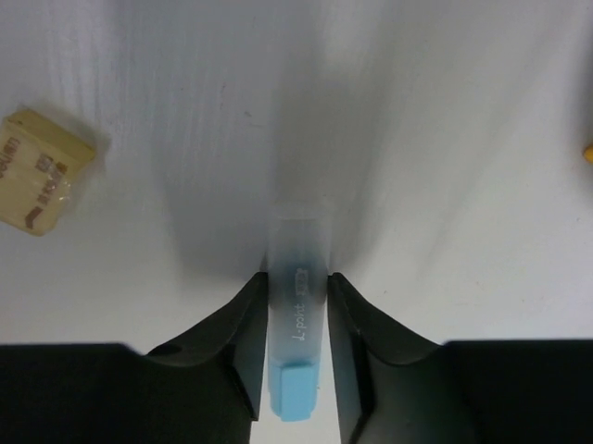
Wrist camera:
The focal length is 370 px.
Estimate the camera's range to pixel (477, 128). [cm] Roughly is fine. 12 cm
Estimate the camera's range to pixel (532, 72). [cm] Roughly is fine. 12 cm
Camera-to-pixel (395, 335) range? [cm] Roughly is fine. 8 cm
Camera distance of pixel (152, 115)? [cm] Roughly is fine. 11 cm
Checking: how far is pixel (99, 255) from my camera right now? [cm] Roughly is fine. 13 cm
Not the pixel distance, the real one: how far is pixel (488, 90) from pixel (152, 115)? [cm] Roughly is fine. 11 cm
